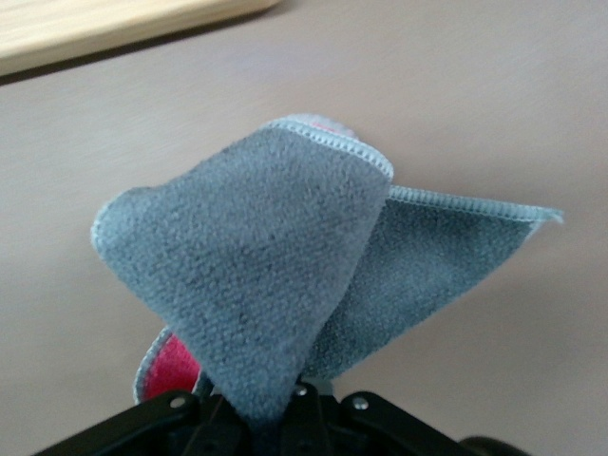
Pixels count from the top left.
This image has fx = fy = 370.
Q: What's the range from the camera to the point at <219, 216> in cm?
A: Roughly 12.1 centimetres from the viewpoint.
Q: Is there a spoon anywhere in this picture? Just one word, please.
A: No
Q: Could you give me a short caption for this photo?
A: A robot gripper holds up a folded cloth above a plain, smooth surface.
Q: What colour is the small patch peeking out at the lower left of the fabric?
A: The small patch is a bright pinkish red.
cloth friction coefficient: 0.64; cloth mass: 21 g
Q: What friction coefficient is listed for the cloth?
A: The cloth's friction coefficient is listed as 0.64.
